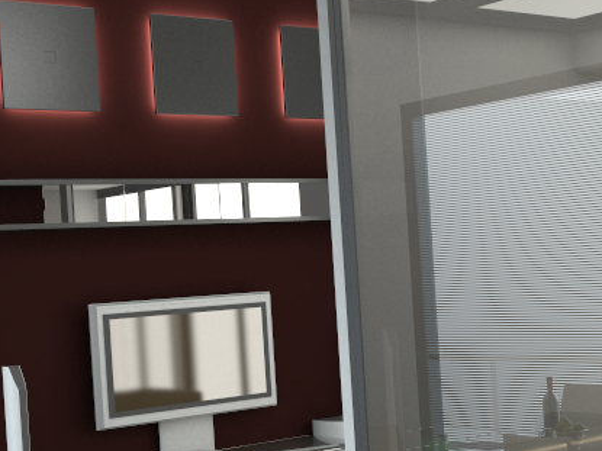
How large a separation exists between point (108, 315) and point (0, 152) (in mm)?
1218

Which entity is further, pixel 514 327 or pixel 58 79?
pixel 58 79

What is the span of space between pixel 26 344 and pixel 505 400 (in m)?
5.05

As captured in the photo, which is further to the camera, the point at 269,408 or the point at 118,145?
the point at 269,408

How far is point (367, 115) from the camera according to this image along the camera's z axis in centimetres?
401

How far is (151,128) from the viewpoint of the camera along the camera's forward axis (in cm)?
876

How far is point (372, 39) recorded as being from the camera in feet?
13.1

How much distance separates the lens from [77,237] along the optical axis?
835cm

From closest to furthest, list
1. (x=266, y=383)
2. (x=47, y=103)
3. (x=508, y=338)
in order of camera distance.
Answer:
(x=508, y=338) → (x=47, y=103) → (x=266, y=383)

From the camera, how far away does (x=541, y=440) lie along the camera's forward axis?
3.48 m

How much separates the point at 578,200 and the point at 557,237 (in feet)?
0.39

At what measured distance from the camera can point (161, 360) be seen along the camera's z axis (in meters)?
8.45

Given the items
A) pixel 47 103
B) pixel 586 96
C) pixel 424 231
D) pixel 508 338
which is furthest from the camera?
pixel 47 103

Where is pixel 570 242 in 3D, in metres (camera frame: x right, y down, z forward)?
(0.71, 0.05, 3.39)

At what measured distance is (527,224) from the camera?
11.5 feet

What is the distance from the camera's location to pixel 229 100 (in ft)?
29.9

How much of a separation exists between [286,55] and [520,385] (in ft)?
20.3

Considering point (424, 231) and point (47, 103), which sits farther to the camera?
point (47, 103)

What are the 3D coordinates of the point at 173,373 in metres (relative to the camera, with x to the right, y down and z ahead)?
(-0.85, 0.98, 8.50)

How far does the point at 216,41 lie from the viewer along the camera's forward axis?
29.8ft

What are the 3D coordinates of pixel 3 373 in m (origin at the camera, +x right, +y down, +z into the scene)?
(-1.77, 0.88, 7.65)

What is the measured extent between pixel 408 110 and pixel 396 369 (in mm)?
786

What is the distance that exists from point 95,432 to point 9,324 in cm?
93
